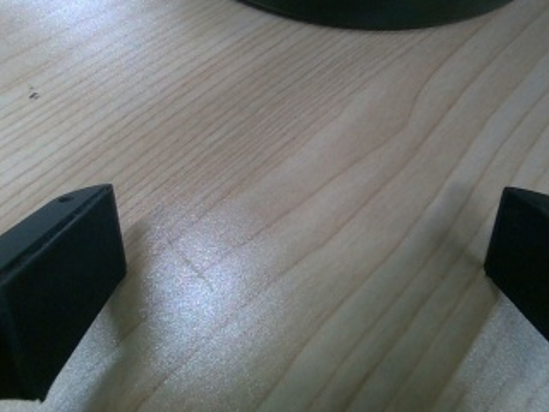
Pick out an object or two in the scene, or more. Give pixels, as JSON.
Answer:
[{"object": "bin", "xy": [373, 9]}]

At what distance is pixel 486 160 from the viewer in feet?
0.47

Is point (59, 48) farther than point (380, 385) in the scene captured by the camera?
Yes

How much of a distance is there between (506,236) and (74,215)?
100 mm

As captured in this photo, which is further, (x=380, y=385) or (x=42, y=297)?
(x=380, y=385)

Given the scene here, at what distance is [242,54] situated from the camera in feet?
0.54

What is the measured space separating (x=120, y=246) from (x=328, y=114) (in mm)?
96

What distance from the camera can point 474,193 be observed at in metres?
0.14

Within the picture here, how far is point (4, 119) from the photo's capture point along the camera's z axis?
14.8 centimetres

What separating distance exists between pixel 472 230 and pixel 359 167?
0.151 ft

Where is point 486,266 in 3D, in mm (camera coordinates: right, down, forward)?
(70, 20, 121)

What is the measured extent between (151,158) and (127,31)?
7.0cm

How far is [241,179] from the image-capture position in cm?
13.8

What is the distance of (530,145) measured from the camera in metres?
0.15

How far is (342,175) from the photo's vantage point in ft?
0.46

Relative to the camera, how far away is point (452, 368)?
112mm

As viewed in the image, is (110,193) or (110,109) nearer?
(110,193)

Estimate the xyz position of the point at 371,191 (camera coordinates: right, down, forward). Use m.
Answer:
(0.036, -0.005, 0.137)
